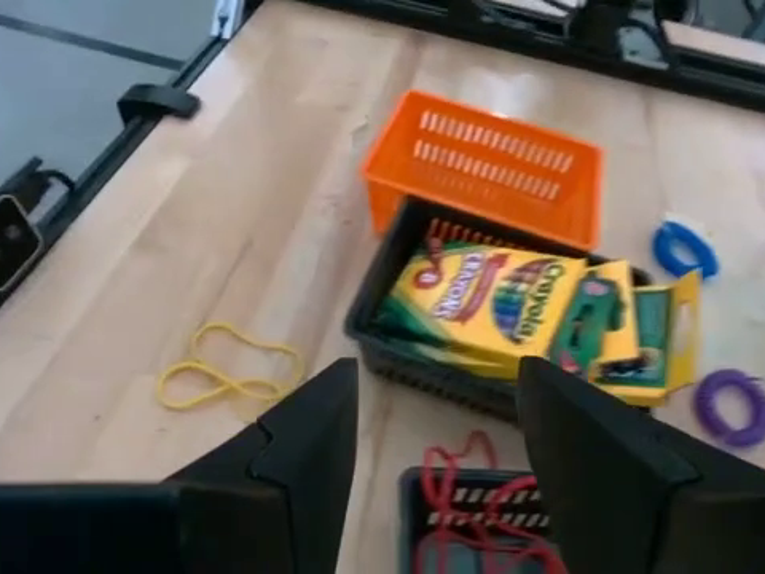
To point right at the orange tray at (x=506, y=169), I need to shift 8.2 centimetres right and 0.1 centimetres up.
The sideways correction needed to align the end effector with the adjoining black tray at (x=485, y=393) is 3.9 centimetres right.
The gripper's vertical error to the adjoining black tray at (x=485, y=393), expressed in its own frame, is 8.4 centimetres down.
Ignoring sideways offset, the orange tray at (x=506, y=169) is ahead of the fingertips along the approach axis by 31.3 centimetres.
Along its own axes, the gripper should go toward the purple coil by 20.9 centimetres right and 11.3 centimetres down.
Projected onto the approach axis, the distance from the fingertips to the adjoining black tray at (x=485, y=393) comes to 12.8 centimetres.
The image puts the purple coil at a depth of 32.7 centimetres.
